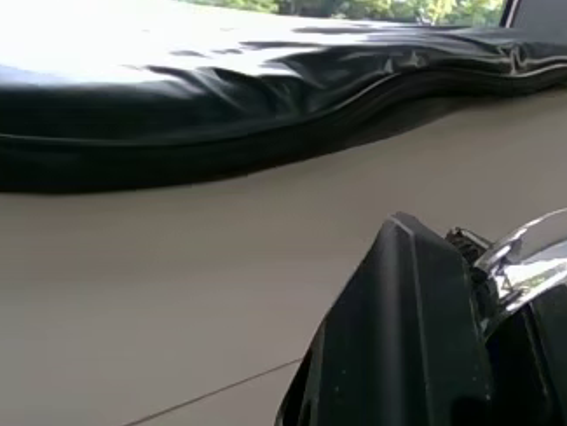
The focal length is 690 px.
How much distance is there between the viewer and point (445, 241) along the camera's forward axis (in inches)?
2.97

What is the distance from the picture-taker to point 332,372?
66 millimetres

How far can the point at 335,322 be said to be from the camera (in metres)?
0.073

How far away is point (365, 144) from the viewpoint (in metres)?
0.446

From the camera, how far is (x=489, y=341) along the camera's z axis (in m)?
0.073

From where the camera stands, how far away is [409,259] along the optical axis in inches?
2.85

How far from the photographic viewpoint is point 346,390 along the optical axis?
63mm

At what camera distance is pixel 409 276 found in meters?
0.070
